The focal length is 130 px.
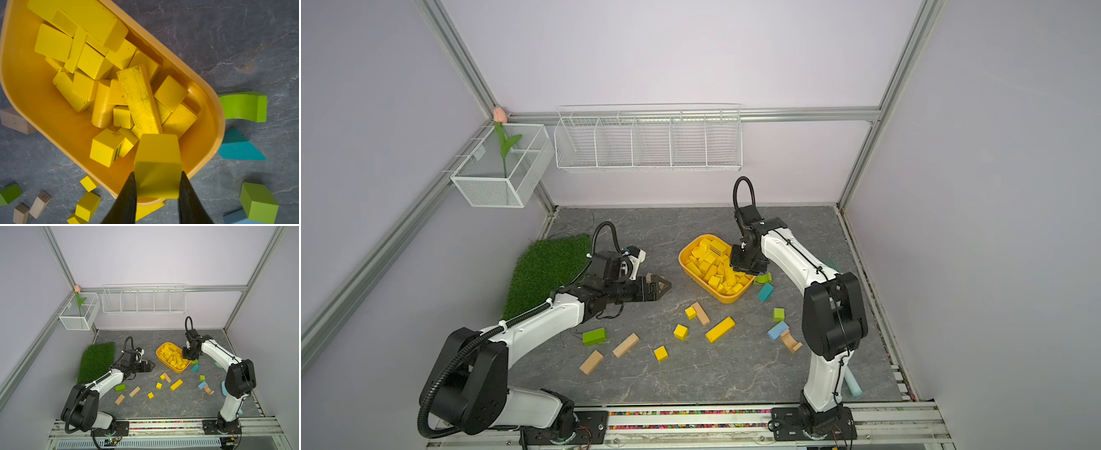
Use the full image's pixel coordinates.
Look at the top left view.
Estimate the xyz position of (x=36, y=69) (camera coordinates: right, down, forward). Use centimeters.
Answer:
(-15.4, -5.5, 17.8)

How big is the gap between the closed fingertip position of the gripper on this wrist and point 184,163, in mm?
61

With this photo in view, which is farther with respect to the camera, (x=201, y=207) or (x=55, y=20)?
(x=55, y=20)

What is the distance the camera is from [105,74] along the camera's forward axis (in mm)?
173

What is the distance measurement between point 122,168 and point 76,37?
0.551 feet

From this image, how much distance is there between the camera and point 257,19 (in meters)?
0.130

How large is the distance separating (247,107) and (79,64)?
0.208 metres

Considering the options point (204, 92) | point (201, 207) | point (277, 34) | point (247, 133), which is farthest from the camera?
point (247, 133)

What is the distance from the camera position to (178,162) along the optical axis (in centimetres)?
8.0

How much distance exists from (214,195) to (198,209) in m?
0.176

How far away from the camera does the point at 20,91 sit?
0.167 meters

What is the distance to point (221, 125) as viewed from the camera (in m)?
0.106

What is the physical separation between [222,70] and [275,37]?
0.060m

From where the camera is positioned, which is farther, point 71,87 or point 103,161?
point 71,87

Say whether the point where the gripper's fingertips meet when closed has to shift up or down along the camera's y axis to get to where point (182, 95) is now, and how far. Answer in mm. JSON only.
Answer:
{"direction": "up", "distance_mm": 67}

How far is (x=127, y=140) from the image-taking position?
0.176 meters

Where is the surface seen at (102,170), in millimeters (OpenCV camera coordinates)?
(-59, 70, 167)

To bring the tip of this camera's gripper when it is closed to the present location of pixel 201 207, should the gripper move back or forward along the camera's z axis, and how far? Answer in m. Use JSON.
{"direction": "back", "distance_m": 0.029}

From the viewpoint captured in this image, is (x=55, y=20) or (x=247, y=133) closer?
(x=55, y=20)

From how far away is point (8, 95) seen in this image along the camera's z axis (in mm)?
159

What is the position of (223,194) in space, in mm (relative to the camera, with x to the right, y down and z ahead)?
(118, 122, 196)

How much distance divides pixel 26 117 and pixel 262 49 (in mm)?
292

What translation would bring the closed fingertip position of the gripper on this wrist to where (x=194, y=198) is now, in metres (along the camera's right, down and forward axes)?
(0.020, -0.002, -0.025)

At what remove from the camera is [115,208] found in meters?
0.068

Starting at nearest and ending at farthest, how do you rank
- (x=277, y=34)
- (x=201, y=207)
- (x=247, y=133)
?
(x=201, y=207)
(x=277, y=34)
(x=247, y=133)

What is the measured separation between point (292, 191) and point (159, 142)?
0.723 ft

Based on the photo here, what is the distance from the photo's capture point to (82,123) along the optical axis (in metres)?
0.194
